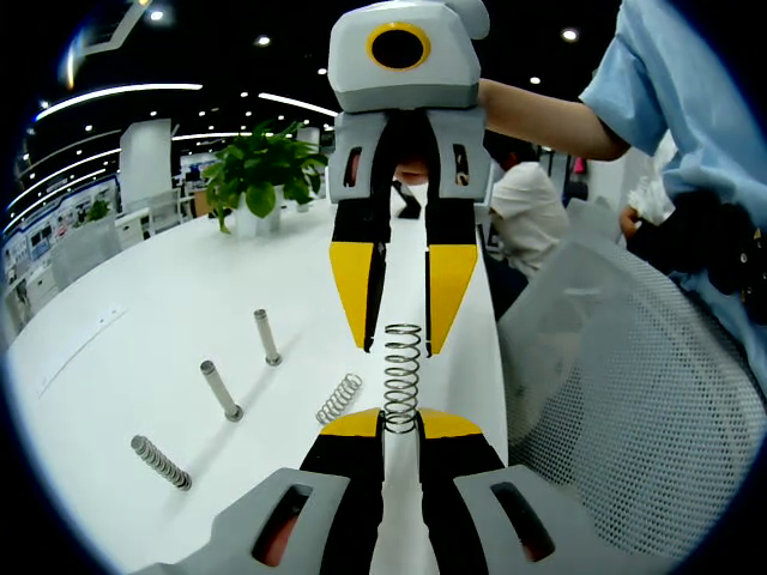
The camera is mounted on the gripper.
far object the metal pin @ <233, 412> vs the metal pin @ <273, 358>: the metal pin @ <273, 358>
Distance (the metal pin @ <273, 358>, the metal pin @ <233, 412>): 7.4 centimetres
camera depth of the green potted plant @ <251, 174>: 47.0 centimetres
